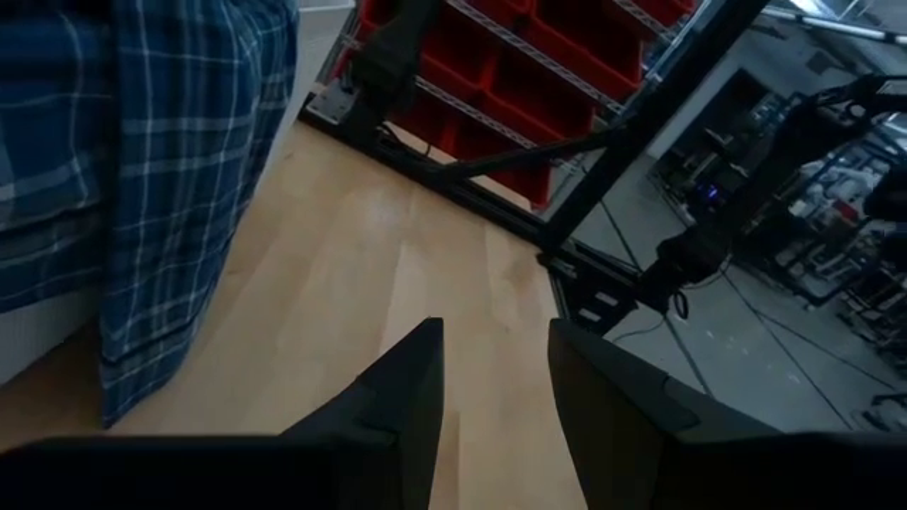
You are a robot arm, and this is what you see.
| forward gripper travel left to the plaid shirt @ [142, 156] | 10 cm |
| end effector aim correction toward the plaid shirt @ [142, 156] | 14 cm left; 3 cm up |
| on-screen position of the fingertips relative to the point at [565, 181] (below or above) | below |
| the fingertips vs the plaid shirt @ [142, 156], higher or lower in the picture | lower |
